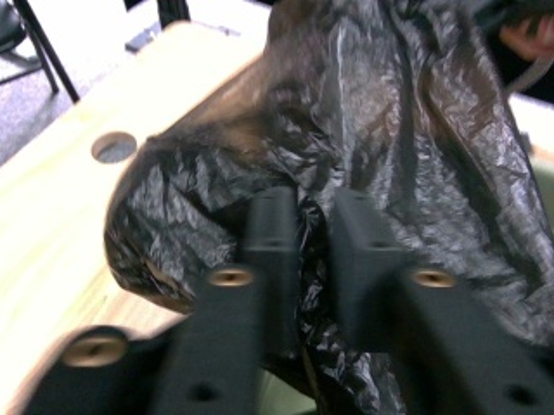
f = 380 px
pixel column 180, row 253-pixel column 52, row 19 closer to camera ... Pixel column 180, row 253
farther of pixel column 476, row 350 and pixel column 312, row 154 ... Pixel column 312, row 154
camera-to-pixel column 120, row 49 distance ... 147.1 centimetres
